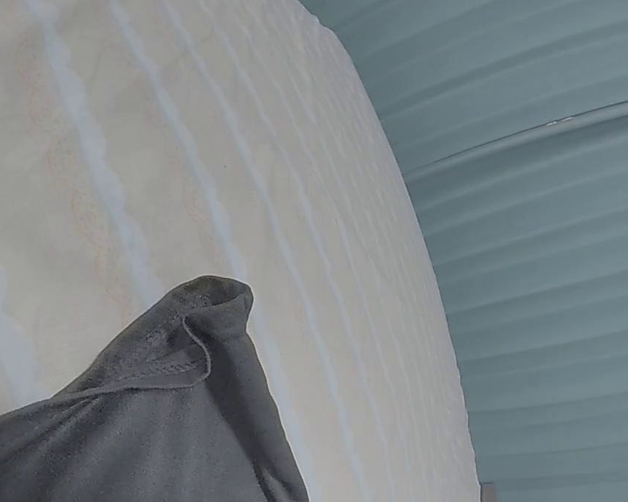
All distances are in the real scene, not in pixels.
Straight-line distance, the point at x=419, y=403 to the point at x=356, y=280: 26.3 cm.
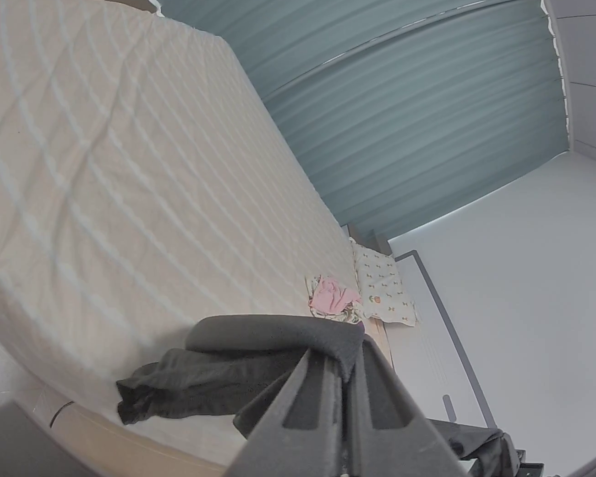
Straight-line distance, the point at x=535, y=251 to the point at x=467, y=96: 130.2 cm.
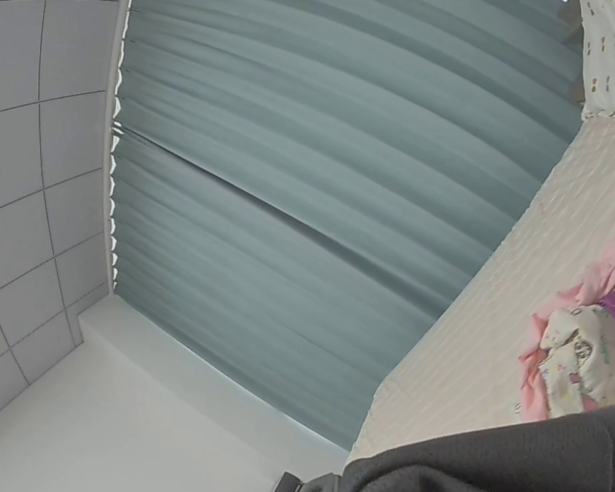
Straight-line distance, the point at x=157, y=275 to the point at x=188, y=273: 40.8 cm.
